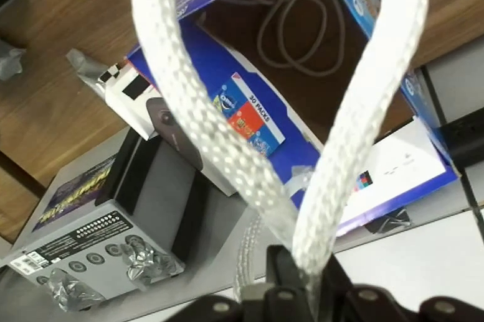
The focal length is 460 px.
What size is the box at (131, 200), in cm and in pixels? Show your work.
Real span: about 22.7 cm
Edge pixels: (83, 283), (165, 143)
Span in pixels = sqrt((165 - 83)^2 + (283 - 143)^2) = 162 px
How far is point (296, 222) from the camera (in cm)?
15.3
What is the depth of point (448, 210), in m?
0.441
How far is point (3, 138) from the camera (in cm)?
75.0
